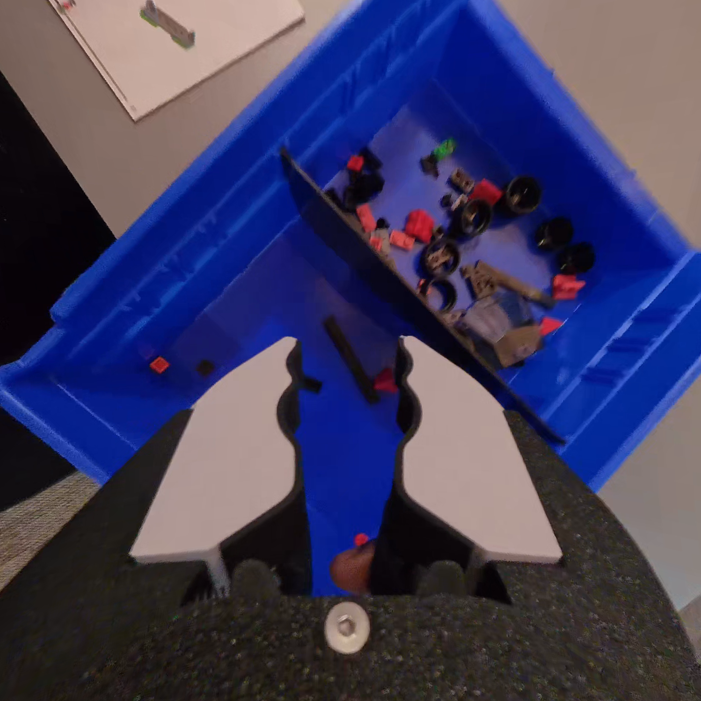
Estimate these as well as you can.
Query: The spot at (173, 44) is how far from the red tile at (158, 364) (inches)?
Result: Around 7.7 inches
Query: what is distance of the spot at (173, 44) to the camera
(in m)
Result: Around 0.240 metres
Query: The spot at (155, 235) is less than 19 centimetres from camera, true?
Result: Yes
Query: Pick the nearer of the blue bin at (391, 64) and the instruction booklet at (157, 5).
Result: The blue bin
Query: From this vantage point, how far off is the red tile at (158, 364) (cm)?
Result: Around 22.8 centimetres
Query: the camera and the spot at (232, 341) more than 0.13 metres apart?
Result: Yes
